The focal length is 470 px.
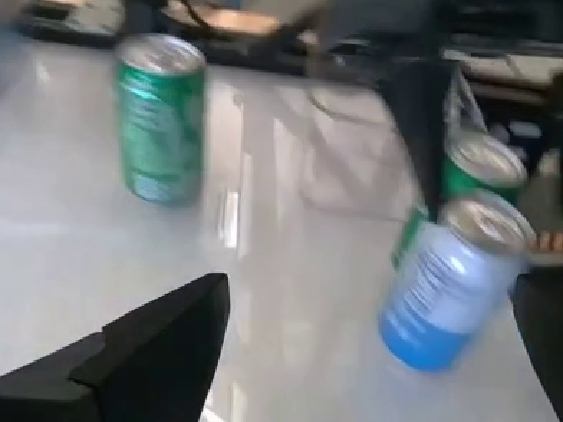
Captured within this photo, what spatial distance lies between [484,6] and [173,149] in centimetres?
24.6

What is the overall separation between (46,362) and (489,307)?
10.15 inches

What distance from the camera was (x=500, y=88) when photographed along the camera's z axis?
0.655 m

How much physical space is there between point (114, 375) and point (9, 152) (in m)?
0.427

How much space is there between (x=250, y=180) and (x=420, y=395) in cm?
24.1

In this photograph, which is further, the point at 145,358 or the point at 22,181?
the point at 22,181

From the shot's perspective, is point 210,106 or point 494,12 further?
point 210,106

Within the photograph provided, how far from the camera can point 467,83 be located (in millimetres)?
632

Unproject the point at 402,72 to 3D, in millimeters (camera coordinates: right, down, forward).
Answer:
(49, -55, 182)

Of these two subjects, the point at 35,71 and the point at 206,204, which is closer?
the point at 206,204

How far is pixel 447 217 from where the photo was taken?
0.261m

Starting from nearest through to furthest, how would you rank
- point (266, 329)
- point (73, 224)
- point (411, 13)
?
point (411, 13)
point (266, 329)
point (73, 224)

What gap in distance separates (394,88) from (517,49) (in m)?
0.060

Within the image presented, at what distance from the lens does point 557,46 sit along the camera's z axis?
0.193 m

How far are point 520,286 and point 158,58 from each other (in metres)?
0.309

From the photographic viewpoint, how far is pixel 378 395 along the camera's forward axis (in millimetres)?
303

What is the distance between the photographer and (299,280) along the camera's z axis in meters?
0.365

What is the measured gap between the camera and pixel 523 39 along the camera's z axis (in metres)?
0.190

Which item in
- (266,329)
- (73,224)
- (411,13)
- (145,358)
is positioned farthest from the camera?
(73,224)

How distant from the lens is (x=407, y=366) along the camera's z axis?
32.1 centimetres

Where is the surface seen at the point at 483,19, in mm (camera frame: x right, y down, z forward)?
(85, -81, 187)

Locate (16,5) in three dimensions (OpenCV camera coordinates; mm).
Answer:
(-275, -216, 522)

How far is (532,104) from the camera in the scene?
63.7cm
